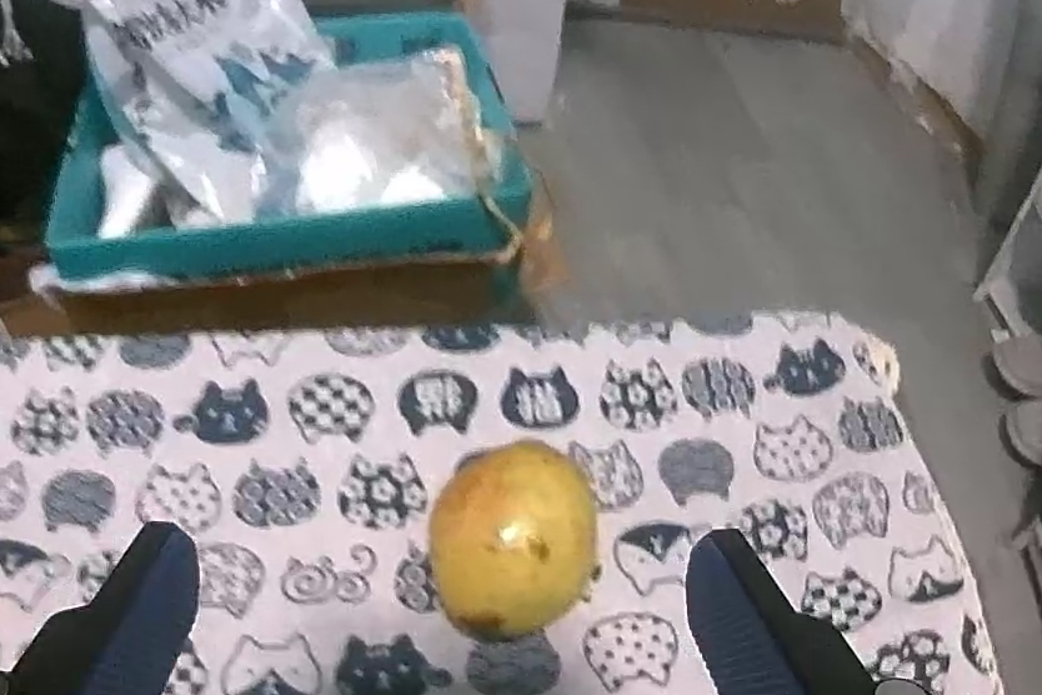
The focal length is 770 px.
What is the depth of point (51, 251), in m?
0.490
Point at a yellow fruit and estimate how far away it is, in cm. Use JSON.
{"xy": [514, 539], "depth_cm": 28.6}
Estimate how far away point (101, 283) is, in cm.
51.1
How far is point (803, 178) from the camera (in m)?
1.200
